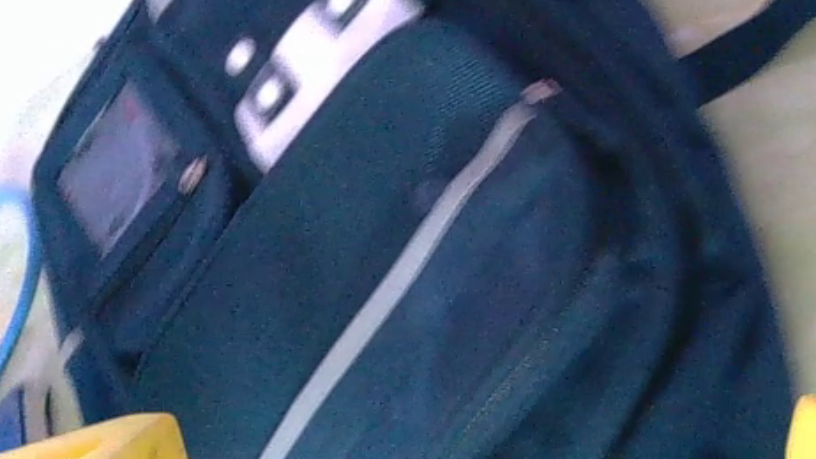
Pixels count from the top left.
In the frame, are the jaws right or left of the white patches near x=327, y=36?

right

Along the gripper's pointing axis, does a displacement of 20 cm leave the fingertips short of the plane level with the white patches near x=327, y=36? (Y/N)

Y

